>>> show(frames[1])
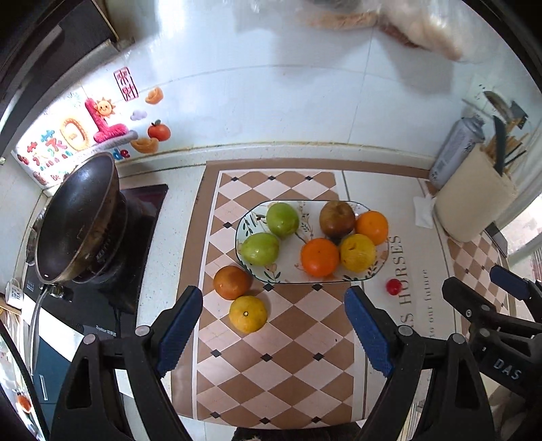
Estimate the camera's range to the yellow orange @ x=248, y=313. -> 271 mm
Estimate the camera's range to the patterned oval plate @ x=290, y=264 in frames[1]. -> 352 mm
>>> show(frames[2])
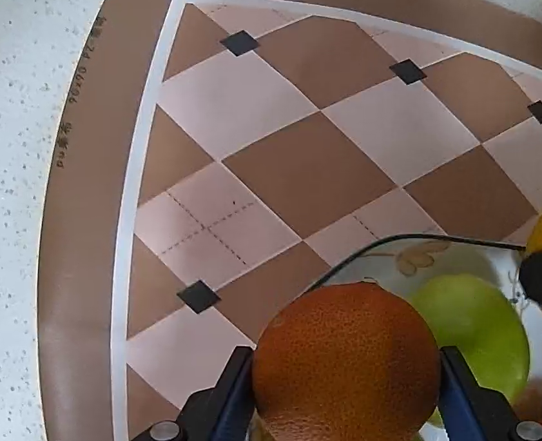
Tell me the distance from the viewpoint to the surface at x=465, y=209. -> 174 mm
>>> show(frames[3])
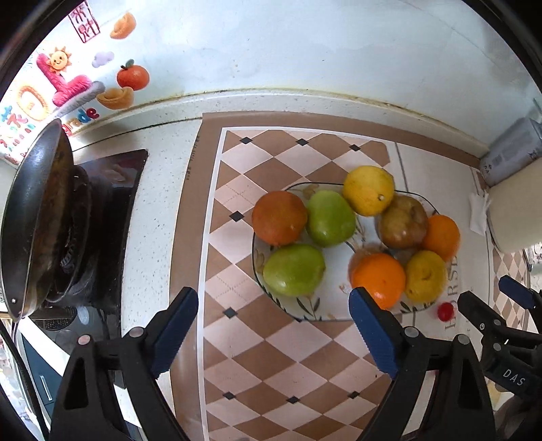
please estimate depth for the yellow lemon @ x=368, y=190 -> 191 mm
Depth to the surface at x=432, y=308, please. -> 224 mm
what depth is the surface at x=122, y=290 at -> 236 mm
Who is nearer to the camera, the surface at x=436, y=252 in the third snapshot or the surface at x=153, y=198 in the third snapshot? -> The surface at x=436, y=252 in the third snapshot
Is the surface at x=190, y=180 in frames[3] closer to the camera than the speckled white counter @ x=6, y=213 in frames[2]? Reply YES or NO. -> NO
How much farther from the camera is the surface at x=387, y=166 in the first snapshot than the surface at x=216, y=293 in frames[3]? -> 229 mm
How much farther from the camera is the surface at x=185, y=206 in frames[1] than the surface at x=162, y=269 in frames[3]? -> 183 mm
